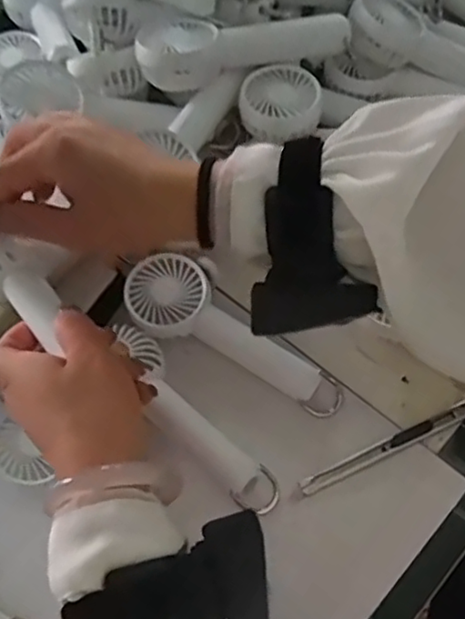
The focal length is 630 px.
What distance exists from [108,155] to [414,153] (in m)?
0.160

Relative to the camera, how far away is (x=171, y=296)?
17.41 inches

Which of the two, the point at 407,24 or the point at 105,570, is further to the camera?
the point at 407,24

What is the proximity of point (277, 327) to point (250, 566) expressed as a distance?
13.6 centimetres

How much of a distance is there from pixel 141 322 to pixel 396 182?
20.3 centimetres

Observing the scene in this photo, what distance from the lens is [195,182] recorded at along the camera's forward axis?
35.7cm

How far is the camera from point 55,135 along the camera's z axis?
1.164 ft

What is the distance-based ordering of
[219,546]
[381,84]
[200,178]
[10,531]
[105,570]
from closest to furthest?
[105,570], [219,546], [200,178], [10,531], [381,84]

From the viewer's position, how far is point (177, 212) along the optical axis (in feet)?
1.178

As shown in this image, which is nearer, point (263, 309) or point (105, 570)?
point (105, 570)

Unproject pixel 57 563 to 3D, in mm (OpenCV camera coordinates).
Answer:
(-82, 119, 289)

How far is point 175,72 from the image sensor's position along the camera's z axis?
46.7 cm

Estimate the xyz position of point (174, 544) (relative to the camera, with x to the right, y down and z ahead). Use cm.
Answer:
(-2.9, 11.6, 30.2)

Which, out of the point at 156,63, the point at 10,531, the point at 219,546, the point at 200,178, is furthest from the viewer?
the point at 156,63

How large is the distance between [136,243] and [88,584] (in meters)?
0.183

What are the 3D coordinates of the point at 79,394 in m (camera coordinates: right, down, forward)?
(-0.078, 0.045, 0.328)

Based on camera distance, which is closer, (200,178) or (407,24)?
(200,178)

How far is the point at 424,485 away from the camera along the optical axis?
0.389m

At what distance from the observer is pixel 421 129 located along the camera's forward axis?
312mm

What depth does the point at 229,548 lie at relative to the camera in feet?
1.043

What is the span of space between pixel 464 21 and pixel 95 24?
293 millimetres

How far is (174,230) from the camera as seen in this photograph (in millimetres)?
362

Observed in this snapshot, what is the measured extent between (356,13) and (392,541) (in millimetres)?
373
